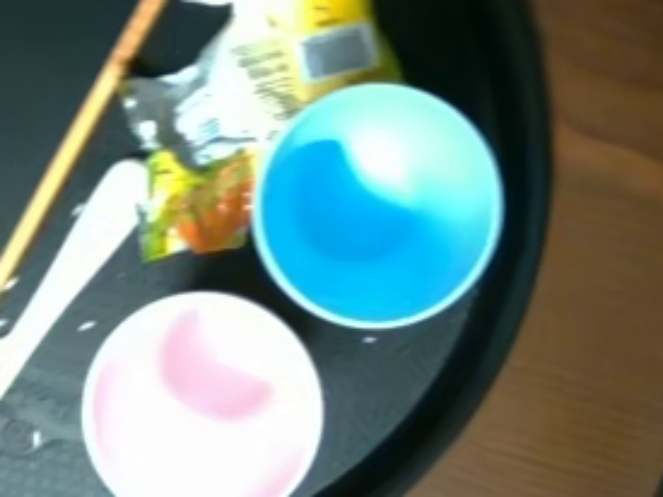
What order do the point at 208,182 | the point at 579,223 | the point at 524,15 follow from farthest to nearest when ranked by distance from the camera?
the point at 579,223, the point at 524,15, the point at 208,182

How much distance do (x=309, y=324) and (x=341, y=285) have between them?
0.051 meters

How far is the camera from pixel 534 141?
0.320 m

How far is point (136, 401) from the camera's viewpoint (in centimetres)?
27.3

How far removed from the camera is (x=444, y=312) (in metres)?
0.337

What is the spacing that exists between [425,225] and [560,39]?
109mm

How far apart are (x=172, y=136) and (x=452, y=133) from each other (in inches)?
4.20

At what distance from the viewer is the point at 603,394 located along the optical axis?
0.350 m

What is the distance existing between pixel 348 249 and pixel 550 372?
0.344 ft

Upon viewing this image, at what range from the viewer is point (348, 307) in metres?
0.263

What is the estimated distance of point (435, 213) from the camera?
290mm

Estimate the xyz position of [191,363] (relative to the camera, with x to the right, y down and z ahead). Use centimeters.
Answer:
(-5.6, 4.5, 30.5)

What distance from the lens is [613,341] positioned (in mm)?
349

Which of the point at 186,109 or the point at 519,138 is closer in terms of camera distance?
the point at 186,109

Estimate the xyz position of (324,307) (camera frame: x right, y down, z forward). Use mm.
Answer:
(-3, 19, 252)

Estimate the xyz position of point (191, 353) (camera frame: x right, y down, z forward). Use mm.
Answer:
(-56, 41, 305)

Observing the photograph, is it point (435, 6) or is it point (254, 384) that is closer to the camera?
point (254, 384)

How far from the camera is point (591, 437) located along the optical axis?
350 millimetres

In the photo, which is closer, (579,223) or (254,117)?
(254,117)

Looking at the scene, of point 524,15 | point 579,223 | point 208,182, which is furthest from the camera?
point 579,223

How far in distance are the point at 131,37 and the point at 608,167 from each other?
20.8 cm

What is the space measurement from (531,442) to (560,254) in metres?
0.082

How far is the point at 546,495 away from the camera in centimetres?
35.0
